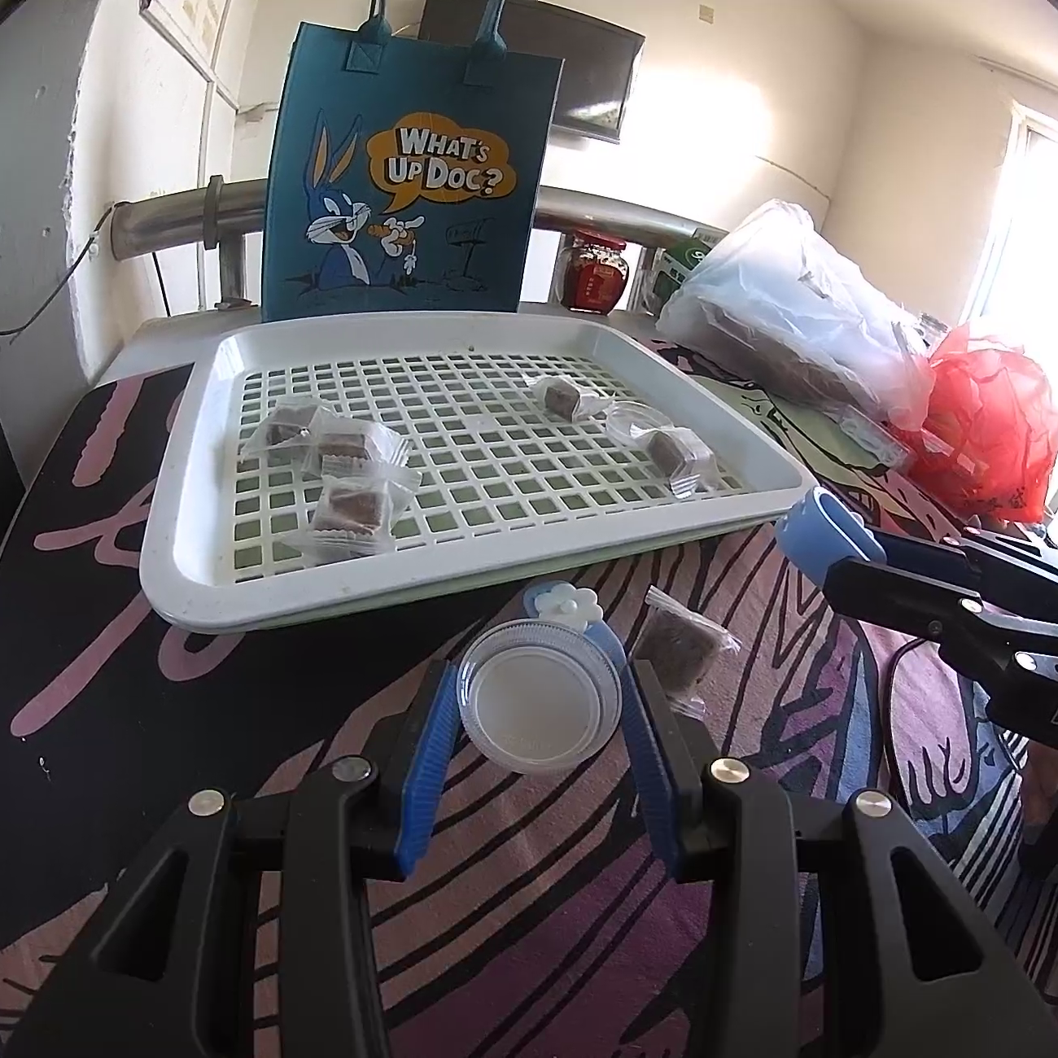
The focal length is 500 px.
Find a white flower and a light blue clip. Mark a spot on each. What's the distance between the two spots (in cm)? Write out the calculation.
White flower: at (566, 604), depth ≈ 16.3 cm
Light blue clip: at (819, 531), depth ≈ 13.9 cm
Gap across the image ≈ 8.2 cm
Depth gap = 16.3 − 13.9 = 2.4 cm
Straight-line distance = √(gap across the image² + depth gap²) = √(8.2² + 2.4²) = 8.5 cm
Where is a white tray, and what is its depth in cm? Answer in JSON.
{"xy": [525, 494], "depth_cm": 22.7}
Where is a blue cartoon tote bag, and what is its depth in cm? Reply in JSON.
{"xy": [408, 155], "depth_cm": 34.0}
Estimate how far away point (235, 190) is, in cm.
33.5
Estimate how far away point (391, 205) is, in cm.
36.7
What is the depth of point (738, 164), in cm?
153.0
